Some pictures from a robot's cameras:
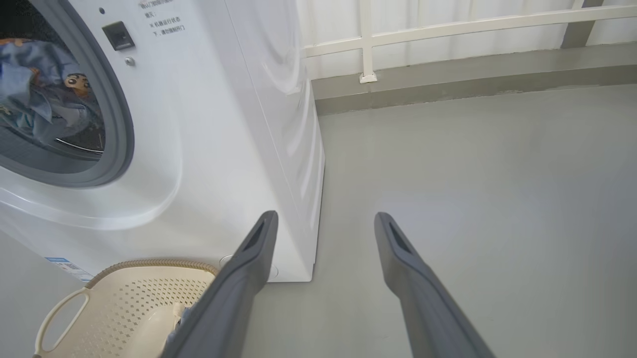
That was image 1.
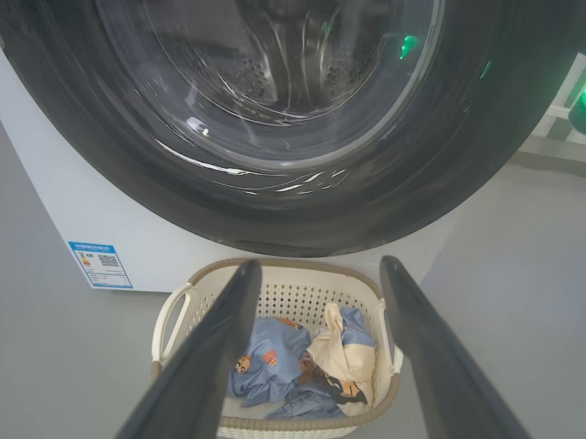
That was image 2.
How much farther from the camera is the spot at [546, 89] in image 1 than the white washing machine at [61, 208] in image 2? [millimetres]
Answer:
436
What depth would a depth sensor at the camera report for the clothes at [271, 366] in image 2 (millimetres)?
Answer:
382
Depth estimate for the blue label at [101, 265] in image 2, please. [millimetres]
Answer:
502
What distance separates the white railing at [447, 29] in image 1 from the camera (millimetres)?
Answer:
889
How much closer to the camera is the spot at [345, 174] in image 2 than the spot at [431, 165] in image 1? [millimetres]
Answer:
335
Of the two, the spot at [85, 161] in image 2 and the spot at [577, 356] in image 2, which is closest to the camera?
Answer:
spot at [85, 161] in image 2
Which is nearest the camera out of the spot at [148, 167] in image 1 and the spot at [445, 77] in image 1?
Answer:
spot at [148, 167] in image 1
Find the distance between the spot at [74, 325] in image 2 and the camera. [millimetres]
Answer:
510
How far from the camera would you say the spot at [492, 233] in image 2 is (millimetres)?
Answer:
784
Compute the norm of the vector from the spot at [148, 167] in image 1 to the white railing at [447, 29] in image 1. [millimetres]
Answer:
1040
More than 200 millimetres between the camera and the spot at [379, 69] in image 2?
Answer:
Yep.
